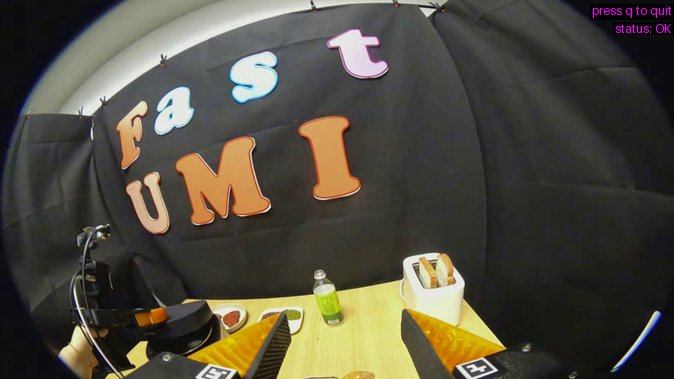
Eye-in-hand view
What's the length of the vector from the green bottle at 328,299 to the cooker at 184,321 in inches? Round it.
About 15 in
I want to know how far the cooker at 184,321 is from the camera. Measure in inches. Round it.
About 12 in
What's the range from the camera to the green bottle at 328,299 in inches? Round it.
About 22 in
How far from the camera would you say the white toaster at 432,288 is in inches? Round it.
About 17 in
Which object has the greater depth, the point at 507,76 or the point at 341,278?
The point at 341,278
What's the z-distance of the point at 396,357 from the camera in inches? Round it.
About 15 in
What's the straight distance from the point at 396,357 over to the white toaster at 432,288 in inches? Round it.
About 8 in
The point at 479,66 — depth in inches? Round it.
About 25 in
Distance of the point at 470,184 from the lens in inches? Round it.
About 30 in
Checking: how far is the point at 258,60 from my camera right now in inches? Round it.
About 30 in
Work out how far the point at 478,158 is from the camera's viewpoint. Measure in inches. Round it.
About 30 in
